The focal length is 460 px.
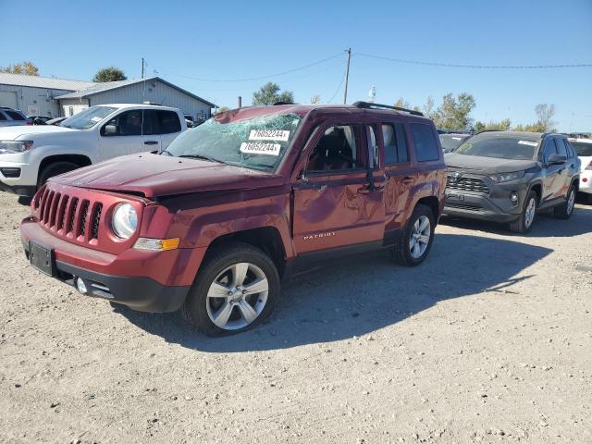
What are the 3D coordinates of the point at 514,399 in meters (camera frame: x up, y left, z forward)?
(-1.16, -1.43, 2.99)

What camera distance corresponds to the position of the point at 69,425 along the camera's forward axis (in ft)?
8.27

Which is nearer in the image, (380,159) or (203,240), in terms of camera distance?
(203,240)

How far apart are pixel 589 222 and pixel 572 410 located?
27.8ft

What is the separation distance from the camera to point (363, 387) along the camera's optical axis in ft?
9.98

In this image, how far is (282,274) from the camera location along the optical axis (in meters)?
3.97

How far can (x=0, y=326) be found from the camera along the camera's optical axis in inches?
141

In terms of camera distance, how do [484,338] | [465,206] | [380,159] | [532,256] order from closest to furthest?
[484,338], [380,159], [532,256], [465,206]

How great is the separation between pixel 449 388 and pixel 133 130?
768cm

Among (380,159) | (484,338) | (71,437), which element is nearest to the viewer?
(71,437)

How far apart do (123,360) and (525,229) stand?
7365 millimetres

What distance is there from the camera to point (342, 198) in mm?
4273

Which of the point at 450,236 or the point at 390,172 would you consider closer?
the point at 390,172

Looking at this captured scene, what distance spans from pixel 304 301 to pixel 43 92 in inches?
1675

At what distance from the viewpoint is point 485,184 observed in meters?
7.78

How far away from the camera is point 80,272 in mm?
3145

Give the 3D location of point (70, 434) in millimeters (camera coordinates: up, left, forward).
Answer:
(-1139, 1208, 2447)

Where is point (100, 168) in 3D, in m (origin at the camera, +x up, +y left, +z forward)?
(0.45, 1.64, 3.82)

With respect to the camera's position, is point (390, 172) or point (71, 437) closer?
point (71, 437)

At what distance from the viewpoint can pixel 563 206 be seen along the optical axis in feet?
32.3

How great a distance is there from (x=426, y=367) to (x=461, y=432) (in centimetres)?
73

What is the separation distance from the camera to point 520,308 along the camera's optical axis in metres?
4.57

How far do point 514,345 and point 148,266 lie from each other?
297 cm
